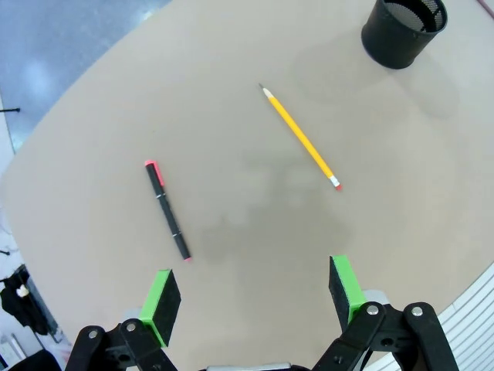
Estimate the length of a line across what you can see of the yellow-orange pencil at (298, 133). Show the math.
Real size ≈ 15.5 cm
Edges: (263, 86), (340, 189)
Size in pixels = √((340 - 263)² + (189 - 86)²) = 129 px
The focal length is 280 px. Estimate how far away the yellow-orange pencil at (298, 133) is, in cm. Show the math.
Depth = focal length × real size / size in pixels = 280 × 15.5 / 129 = 33.6 cm
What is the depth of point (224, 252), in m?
0.338
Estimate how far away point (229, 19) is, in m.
0.338
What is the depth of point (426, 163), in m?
0.306
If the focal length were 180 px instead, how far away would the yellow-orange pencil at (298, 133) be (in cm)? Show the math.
Depth = focal length × real size / size in pixels = 180 × 15.5 / 129 = 21.6 cm
